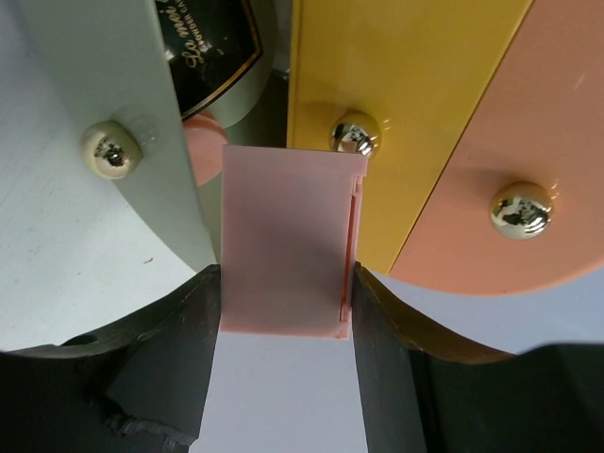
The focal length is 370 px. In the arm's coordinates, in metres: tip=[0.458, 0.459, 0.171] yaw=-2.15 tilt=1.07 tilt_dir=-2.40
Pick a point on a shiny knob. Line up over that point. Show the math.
Shiny knob: at (523, 207)
Where the gripper would land: (169, 208)
Error right in the image ≈ 0.061 m
Error up in the image ≈ 0.020 m
Image right, in the arm's axes = (cos(yaw), sin(yaw)) = (cos(-2.15), sin(-2.15)) = (-0.547, -0.837)
Image up, in the arm's axes = (-sin(yaw), cos(yaw)) = (0.837, -0.547)
Move = error right * image right + error up * image up = 0.061 * (-0.547, -0.837) + 0.020 * (0.837, -0.547) = (-0.017, -0.062) m
Goal = tip + move = (0.458, 0.459) + (-0.017, -0.062) = (0.441, 0.397) m
Length of the move = sqrt((-0.017)^2 + (-0.062)^2) = 0.064 m
Lined up already (within 0.02 m)? 0.064 >= 0.02, so no
